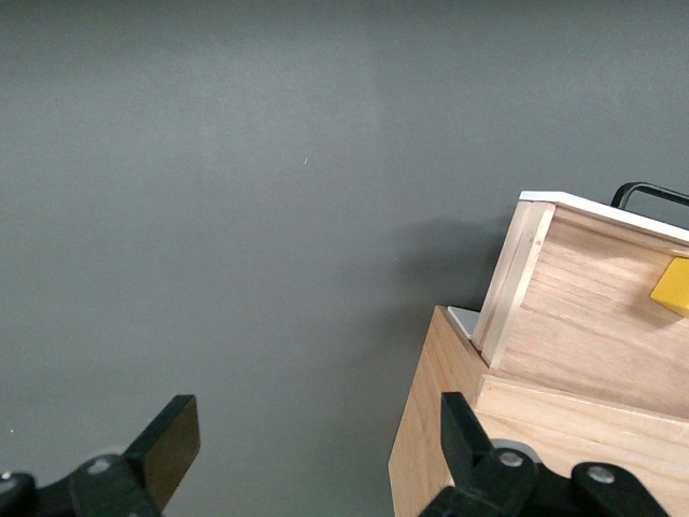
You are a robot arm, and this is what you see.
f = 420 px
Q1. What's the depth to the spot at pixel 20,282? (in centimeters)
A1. ~55.6 centimeters

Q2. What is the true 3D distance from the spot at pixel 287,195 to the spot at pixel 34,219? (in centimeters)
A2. ~33.2 centimeters

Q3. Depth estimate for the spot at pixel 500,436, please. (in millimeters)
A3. ~369 millimeters

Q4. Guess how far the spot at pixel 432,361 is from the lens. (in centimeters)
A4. ~51.7 centimeters

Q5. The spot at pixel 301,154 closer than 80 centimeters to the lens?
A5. yes

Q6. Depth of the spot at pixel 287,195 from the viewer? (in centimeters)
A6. ~52.9 centimeters

